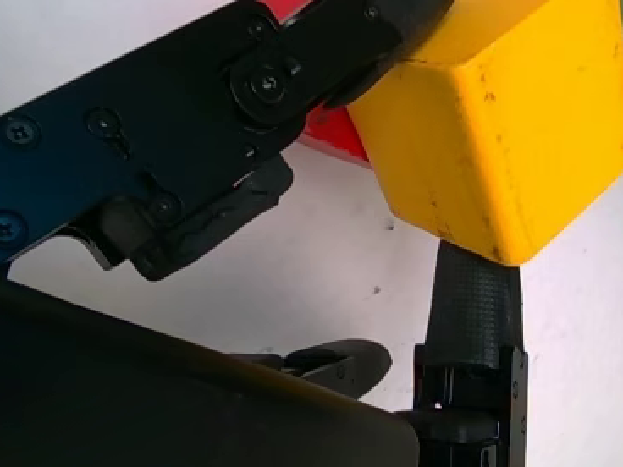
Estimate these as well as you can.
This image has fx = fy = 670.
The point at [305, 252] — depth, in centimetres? Depth: 22.5 centimetres.
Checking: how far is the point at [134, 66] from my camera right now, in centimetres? Roughly 8.1 centimetres from the viewpoint.
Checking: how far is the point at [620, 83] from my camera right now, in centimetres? Depth: 14.5 centimetres.
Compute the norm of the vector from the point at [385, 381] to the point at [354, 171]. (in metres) Around 0.088 metres, point to point.
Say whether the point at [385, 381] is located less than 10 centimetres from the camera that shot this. no
